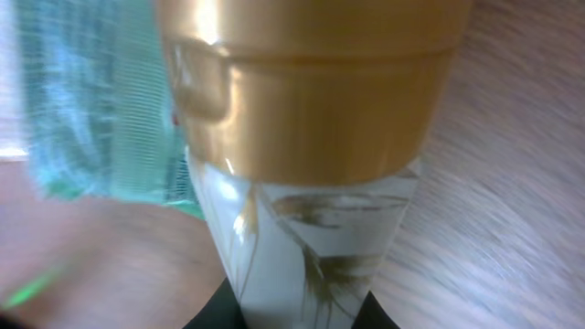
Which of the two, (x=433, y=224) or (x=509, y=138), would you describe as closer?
(x=509, y=138)

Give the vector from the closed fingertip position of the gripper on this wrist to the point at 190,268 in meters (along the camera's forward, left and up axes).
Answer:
(0.081, 0.059, -0.028)

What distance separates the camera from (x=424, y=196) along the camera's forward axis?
104mm

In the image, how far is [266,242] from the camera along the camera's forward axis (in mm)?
64

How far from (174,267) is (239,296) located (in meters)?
0.14

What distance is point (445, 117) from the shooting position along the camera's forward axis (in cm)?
9.0

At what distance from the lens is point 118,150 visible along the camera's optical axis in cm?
8.1

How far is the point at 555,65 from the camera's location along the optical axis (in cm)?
7.6

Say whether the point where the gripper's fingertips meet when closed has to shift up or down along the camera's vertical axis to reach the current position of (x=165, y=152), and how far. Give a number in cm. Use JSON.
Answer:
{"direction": "up", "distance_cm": 3.8}

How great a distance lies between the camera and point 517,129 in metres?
0.09

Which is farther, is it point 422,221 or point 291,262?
point 422,221

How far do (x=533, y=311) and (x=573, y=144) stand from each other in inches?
2.58

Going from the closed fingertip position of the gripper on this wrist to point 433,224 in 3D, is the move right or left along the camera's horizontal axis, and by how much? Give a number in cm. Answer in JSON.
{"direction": "right", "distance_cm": 5.2}

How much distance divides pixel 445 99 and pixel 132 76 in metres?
0.09

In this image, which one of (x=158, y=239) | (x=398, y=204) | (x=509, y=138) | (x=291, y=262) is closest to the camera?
(x=291, y=262)

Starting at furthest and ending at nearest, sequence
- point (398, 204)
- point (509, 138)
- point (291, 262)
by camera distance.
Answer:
1. point (398, 204)
2. point (509, 138)
3. point (291, 262)

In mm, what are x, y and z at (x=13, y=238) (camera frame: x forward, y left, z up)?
(254, 239, -64)

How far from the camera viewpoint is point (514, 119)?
8.4cm

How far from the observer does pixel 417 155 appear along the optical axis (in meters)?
0.10

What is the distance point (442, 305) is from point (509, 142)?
74mm

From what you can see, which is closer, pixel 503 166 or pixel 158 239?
pixel 503 166

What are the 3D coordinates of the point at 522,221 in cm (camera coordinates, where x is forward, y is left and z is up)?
(9.5, -7.5, -1.9)

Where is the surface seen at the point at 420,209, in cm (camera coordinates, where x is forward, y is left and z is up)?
(10.6, -4.7, -1.7)

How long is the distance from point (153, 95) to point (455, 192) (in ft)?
0.32

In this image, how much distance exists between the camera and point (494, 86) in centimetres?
8.2

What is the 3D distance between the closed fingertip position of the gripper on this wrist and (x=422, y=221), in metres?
0.05

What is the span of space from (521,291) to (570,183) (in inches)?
1.77
